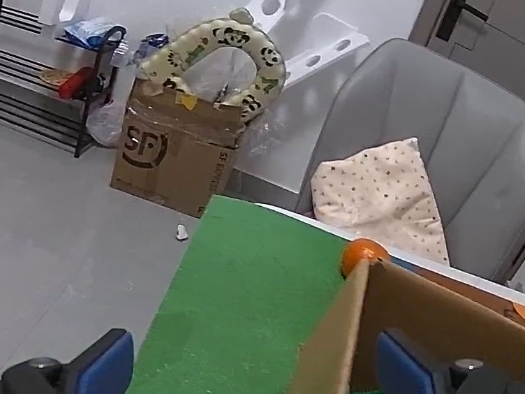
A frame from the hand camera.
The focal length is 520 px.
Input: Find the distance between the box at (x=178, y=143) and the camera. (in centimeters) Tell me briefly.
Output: The box at (x=178, y=143) has a depth from the camera of 168 cm.
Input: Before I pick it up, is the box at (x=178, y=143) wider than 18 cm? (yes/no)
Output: yes
